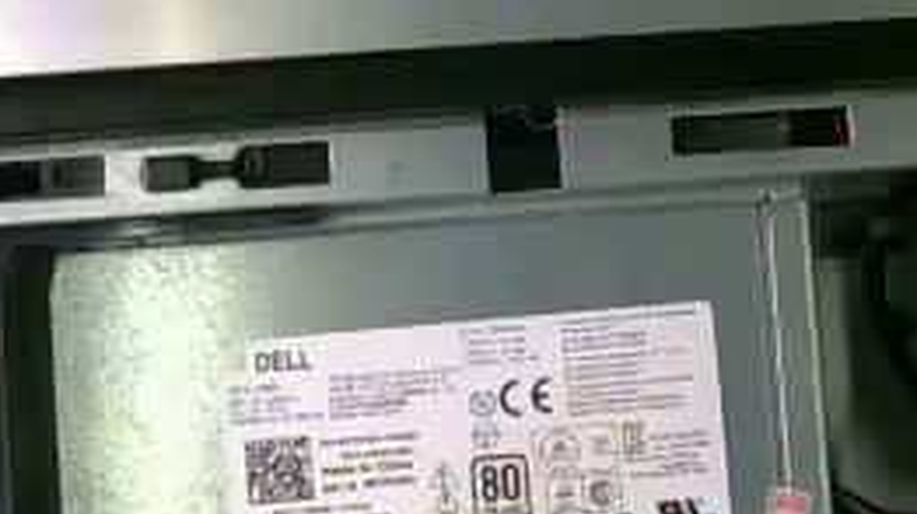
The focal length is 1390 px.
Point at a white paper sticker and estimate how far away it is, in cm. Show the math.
Location: (488, 456)
Edges: (229, 481), (724, 436)
Size in pixels = √((724 − 229)² + (481 − 436)²) = 497 px
True size ≈ 7.7 cm
Distance = focal length × true size ÷ size in pixels = 1390 × 7.7 ÷ 497 = 21.5 cm
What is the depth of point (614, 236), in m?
0.216
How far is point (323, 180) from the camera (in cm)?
20.7
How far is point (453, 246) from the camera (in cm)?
21.6
